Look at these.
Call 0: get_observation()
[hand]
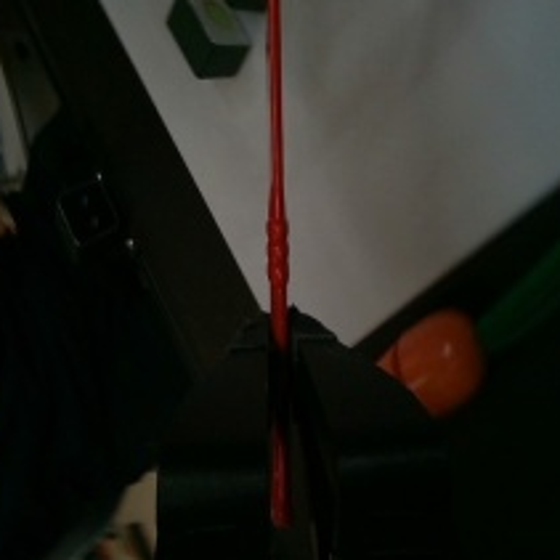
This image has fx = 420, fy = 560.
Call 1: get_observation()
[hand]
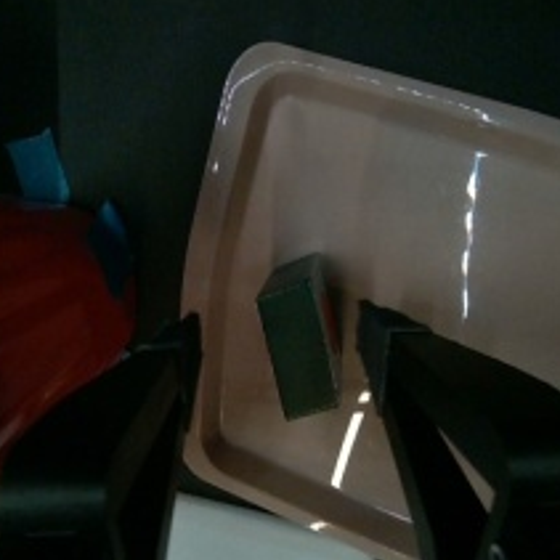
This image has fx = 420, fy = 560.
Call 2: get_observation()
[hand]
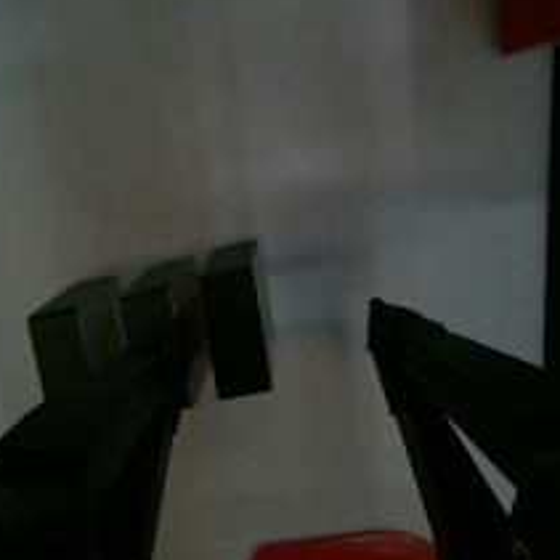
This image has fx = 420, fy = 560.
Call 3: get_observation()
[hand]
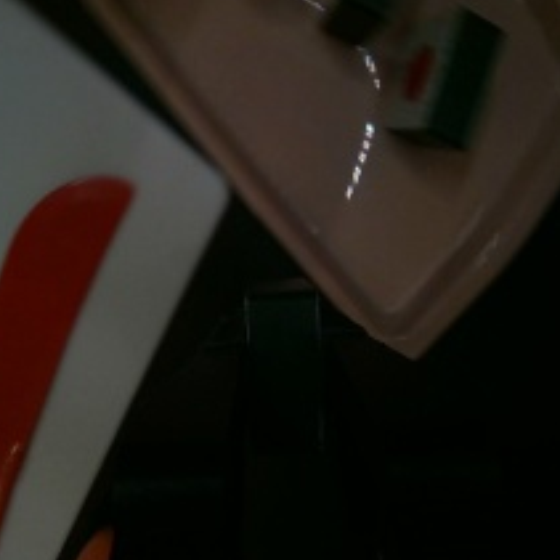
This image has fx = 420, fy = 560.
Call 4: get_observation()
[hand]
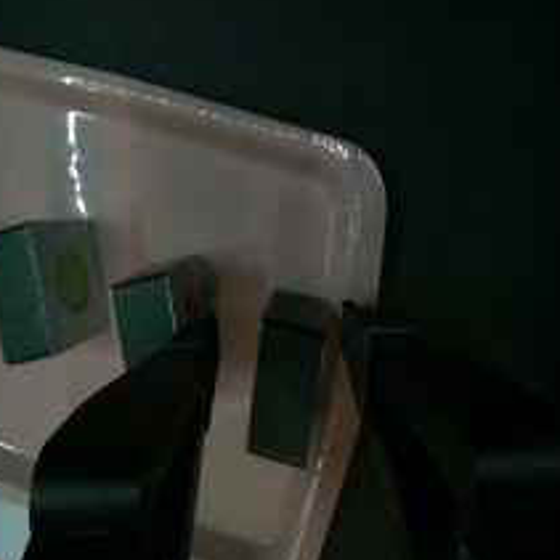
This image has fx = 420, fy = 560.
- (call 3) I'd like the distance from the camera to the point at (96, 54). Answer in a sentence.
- From the lens, the point at (96, 54) is about 17.9 cm away.
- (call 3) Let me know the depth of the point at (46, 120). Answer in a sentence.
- The point at (46, 120) appears at a camera distance of 18.2 cm.
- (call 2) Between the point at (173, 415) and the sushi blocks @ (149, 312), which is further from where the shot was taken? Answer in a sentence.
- Seen from the camera, of the sushi blocks @ (149, 312) and the point at (173, 415) the further one is the sushi blocks @ (149, 312).
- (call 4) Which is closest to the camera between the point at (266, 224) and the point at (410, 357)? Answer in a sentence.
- Between the point at (266, 224) and the point at (410, 357), the lens is nearest to the point at (410, 357).
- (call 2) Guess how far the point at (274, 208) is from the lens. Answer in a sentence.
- As far as I can tell, the point at (274, 208) is 18.3 cm from the camera.
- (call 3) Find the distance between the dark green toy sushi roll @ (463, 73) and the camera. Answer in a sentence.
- The z-distance from the camera to the dark green toy sushi roll @ (463, 73) is 15.8 cm.
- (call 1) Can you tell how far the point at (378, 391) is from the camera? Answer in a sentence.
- From the lens, the point at (378, 391) is about 13.0 cm away.
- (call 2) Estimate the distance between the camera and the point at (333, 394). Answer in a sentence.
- Seen from the camera, the point at (333, 394) lies at a depth of 19.6 cm.
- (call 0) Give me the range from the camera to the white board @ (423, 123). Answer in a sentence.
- The white board @ (423, 123) lies at roughly 19.9 cm from the camera.
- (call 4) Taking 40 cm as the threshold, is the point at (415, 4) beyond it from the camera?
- No
